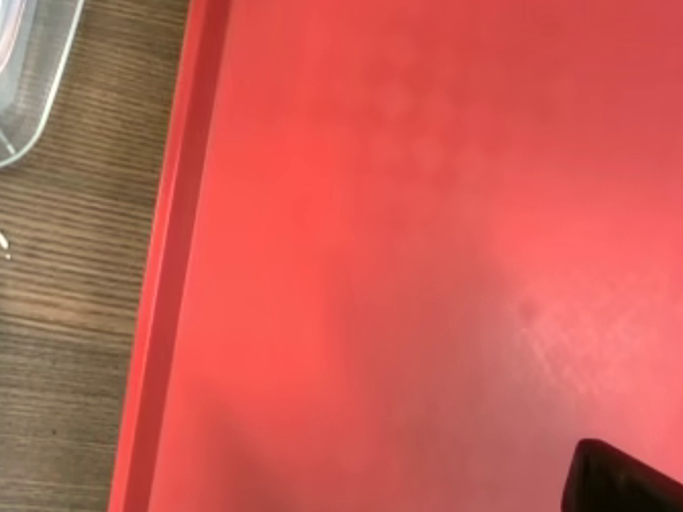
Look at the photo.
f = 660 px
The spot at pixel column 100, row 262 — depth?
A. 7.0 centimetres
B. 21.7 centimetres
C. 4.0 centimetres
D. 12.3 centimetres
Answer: B
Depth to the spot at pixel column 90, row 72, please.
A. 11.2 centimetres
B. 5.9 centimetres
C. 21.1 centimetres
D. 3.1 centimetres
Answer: C
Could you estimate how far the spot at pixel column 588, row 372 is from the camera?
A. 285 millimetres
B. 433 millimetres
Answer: A
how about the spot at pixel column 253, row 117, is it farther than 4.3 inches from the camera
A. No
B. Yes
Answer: B
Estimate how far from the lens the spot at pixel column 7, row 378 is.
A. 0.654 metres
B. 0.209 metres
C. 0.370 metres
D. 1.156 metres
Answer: B
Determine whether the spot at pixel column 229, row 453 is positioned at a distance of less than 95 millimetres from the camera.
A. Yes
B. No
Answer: B
